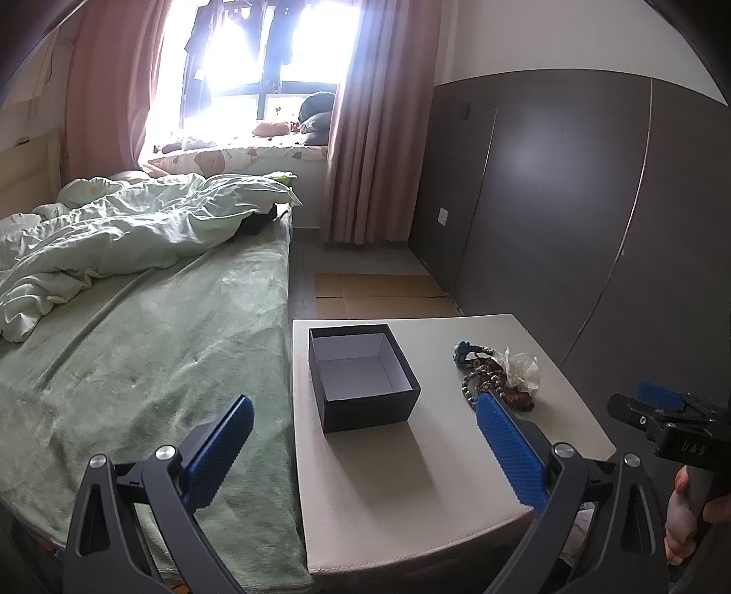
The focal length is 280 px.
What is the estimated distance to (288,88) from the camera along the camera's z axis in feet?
6.035

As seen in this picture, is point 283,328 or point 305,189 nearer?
point 283,328

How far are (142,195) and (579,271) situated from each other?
1602 millimetres

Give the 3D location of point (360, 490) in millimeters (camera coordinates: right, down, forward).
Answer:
(-5, 178, 240)

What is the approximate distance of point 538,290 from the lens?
2.779 feet

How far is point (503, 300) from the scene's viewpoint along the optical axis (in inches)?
40.89

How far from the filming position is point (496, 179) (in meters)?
1.006

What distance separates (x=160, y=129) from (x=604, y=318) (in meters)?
3.103

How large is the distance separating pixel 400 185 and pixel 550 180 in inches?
41.74

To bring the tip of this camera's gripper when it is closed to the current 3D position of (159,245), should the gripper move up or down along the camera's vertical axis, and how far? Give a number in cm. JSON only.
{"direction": "up", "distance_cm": 19.5}

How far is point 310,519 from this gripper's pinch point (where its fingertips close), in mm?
183

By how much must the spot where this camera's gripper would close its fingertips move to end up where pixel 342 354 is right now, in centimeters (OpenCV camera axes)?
(-3.1, 2.3, 25.6)

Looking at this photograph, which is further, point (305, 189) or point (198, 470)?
point (305, 189)

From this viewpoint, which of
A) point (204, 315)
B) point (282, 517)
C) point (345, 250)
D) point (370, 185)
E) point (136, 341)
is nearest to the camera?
point (282, 517)

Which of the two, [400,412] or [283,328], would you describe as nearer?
[400,412]

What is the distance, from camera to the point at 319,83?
6.111 feet

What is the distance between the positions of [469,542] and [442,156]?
5.549 ft

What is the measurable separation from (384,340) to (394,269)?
133.9 cm

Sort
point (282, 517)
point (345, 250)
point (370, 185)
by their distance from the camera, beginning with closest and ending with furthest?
point (282, 517) < point (370, 185) < point (345, 250)

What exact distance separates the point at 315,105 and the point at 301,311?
57.47 inches

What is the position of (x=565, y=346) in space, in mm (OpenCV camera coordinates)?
(641, 106, 726)

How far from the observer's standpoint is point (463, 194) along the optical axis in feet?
4.119

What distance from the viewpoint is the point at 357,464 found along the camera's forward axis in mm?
266

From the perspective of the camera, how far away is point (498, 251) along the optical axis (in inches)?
41.39

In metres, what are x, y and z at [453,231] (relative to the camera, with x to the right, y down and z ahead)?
(0.464, -0.427, 1.378)

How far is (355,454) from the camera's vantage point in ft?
0.903

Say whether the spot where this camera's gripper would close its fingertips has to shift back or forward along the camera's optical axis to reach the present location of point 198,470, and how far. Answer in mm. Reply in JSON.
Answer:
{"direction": "back", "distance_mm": 70}
